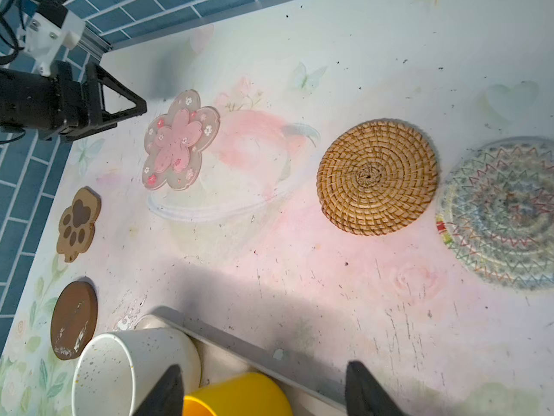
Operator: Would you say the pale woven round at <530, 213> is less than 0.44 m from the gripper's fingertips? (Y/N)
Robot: Y
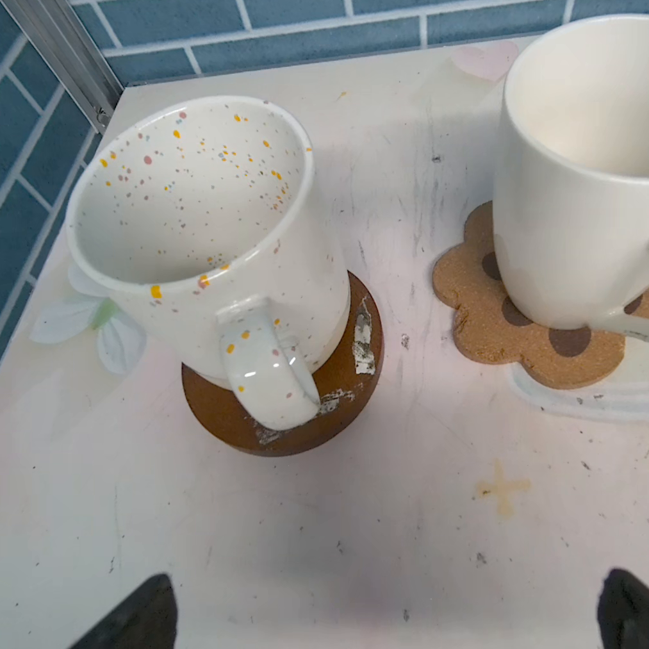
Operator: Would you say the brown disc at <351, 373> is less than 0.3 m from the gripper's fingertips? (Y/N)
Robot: Y
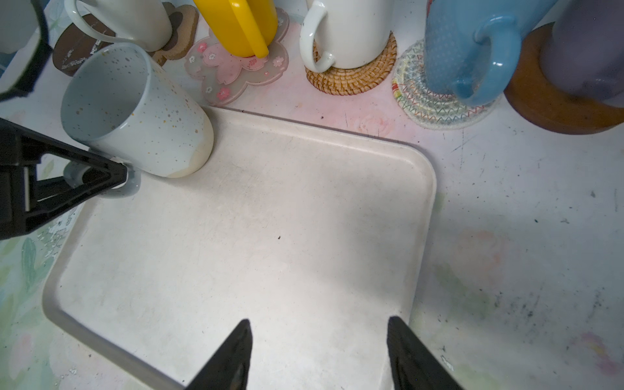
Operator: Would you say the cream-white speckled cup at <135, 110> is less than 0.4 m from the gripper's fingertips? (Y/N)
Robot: Y
